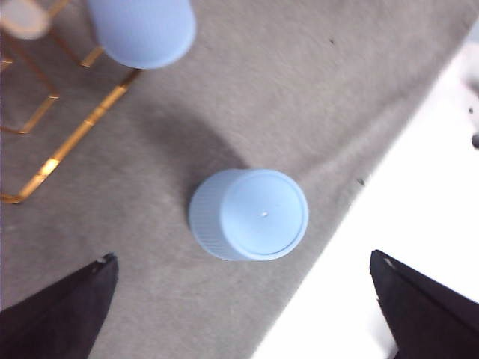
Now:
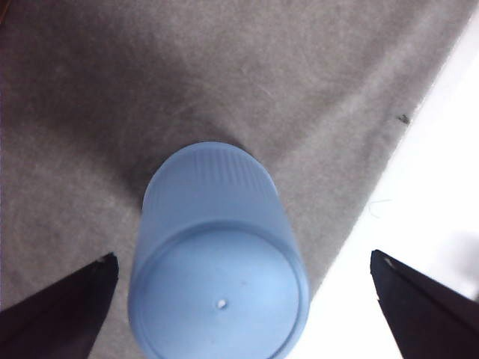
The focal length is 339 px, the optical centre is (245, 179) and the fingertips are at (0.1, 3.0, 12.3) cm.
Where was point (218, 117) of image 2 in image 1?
[247, 157]
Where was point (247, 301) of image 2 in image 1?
[277, 214]
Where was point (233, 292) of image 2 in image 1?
[271, 209]
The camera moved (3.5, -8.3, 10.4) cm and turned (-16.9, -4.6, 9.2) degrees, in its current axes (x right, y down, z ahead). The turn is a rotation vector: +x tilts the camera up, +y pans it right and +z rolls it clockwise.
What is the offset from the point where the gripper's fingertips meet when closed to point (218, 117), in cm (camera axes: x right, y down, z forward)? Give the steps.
Match in image 1: (247, 157)
Lens distortion: small
Corrected for the turn = (247, 157) rotated by (16.9, 4.6, -9.2) degrees = (263, 49)
Shift in y = 49 − 117 = -68 px
Pixels from centre = 49 − 179 = -130 px
Depth = (focal length × move down − pixels from centre × move ahead) / shift = (339 × (-8.3) − (-130) × 10.4) / (-68) = (-2813.7 − (-1352)) / (-68) = -1461.7 / (-68) = 21.5 cm
Right of the camera = (x − centre x) × depth / focal length = (218 − 245) × 21.5 / 339 = -1.7 cm
Down from the camera = (y − centre y) × depth / focal length = (117 − 179) × 21.5 / 339 = -3.9 cm
Offset = (right, down, depth) − fingertips = (-1.7, -3.9, 21.5) − (0.1, 3.0, 12.3) = (-1.8, -6.9, 9.2) cm
Would the fingertips close on that exact spot? no
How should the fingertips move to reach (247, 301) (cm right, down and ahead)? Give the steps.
Match in image 1: (277, 214)
Lens distortion: small
Corrected for the turn = (277, 214) rotated by (16.9, 4.6, -9.2) degrees = (303, 105)
Shift in y = 105 − 301 = -196 px
Pixels from centre = 105 − 179 = -74 px
Depth = (focal length × move down − pixels from centre × move ahead) / shift = (339 × (-8.3) − (-74) × 10.4) / (-196) = (-2813.7 − (-769.6)) / (-196) = -2044.1 / (-196) = 10.4 cm
Right of the camera = (x − centre x) × depth / focal length = (247 − 245) × 10.4 / 339 = 0.1 cm
Down from the camera = (y − centre y) × depth / focal length = (301 − 179) × 10.4 / 339 = 3.7 cm
Offset = (right, down, depth) − fingertips = (0.1, 3.7, 10.4) − (0.1, 3.0, 12.3) = (0.0, 0.7, -1.9) cm
Would the fingertips close on that exact spot? yes
